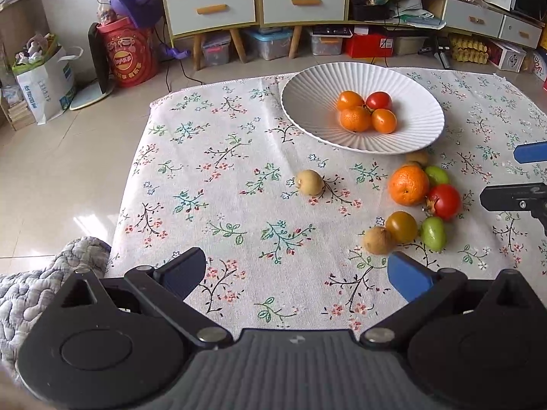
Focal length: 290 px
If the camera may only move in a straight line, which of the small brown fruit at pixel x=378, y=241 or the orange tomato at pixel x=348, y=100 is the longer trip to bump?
the orange tomato
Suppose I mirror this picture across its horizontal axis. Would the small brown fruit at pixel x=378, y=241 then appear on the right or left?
right
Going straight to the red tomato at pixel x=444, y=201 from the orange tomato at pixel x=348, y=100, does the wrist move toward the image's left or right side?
right
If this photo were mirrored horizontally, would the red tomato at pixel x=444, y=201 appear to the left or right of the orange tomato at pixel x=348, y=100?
left
